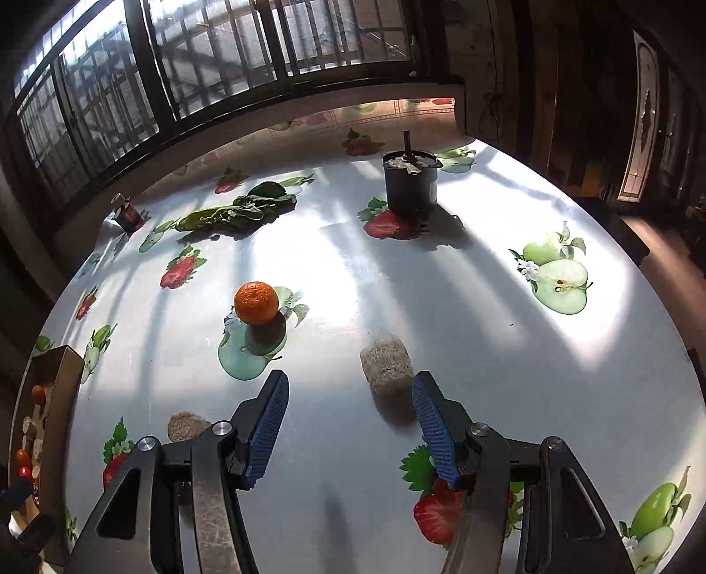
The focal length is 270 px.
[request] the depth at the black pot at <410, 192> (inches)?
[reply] 9.9
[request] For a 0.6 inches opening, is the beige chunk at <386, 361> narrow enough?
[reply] nope
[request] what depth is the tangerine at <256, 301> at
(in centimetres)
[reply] 19.4
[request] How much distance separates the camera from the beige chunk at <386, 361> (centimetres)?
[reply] 14.6
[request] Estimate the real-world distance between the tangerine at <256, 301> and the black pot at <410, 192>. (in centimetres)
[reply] 18.2
